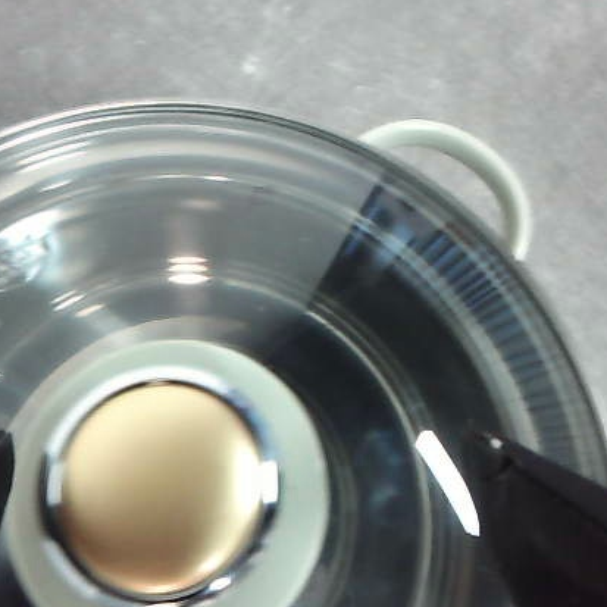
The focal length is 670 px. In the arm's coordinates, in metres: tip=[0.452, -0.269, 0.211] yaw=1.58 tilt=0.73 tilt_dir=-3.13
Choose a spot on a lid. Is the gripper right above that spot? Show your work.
Lid: at (99, 257)
Where the gripper would land: (238, 449)
Gap right in the image ≈ -0.047 m
Gap up in the image ≈ 0.076 m
Image right, in the arm's axes = (cos(yaw), sin(yaw)) = (cos(1.58), sin(1.58)) = (-0.009, 1.000)
Image up, in the arm's axes = (-sin(yaw), cos(yaw)) = (-1.000, -0.009)
Move = gap right · image right + gap up · image up = -0.047 · (-0.009, 1.000) + 0.076 · (-1.000, -0.009) = (-0.076, -0.048) m
New position = tip + move = (0.452, -0.269) + (-0.076, -0.048) = (0.376, -0.317) m
Distance to move = √((-0.076)² + (-0.048)²) = 0.090 m
Lined up (within 0.02 m)? 0.090 ≥ 0.02, so no
